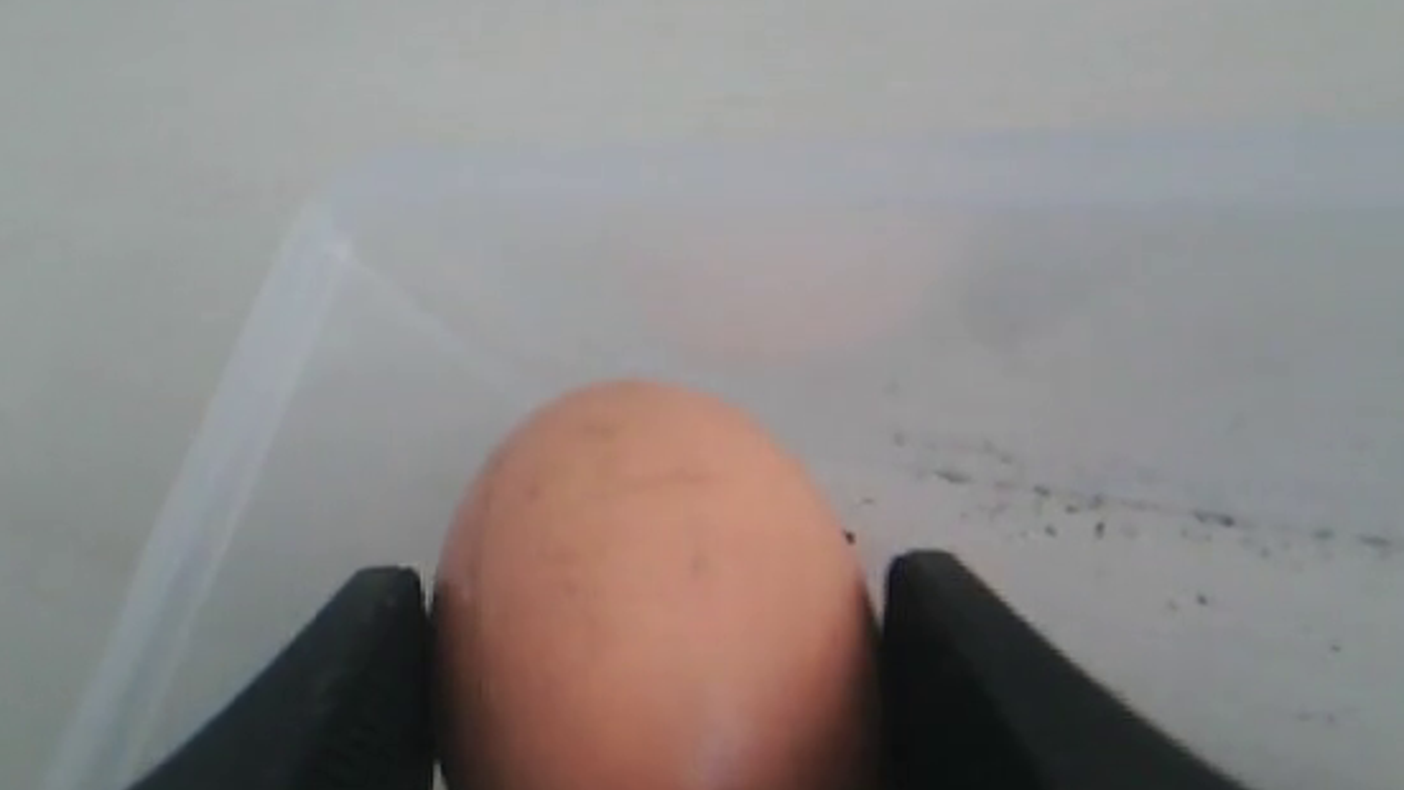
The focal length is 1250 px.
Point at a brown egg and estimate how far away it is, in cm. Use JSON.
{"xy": [661, 714], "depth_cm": 9.5}
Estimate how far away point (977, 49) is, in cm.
16.6
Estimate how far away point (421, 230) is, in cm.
20.9
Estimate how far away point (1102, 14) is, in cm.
15.9
